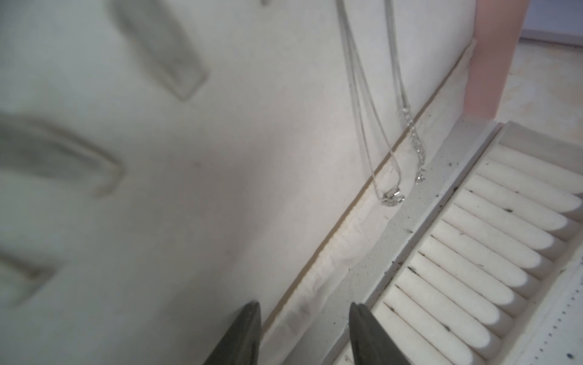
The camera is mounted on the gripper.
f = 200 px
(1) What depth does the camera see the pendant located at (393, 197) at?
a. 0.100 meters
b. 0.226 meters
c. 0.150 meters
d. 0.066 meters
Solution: c. 0.150 meters
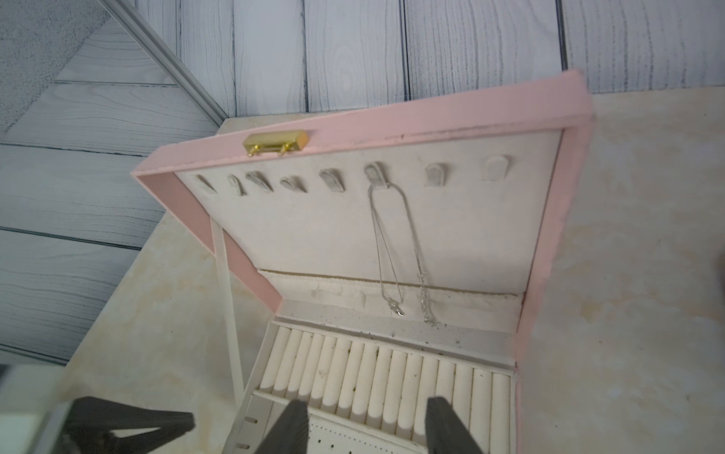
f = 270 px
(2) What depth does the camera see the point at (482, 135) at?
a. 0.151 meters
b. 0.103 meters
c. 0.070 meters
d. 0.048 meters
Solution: b. 0.103 meters
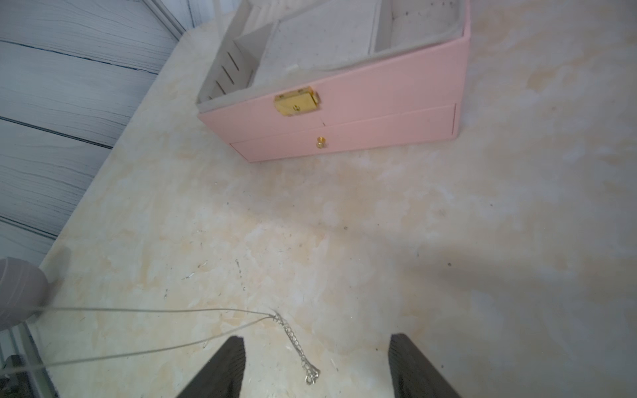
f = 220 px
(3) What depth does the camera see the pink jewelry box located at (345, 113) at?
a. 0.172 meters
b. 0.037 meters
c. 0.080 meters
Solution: a. 0.172 meters
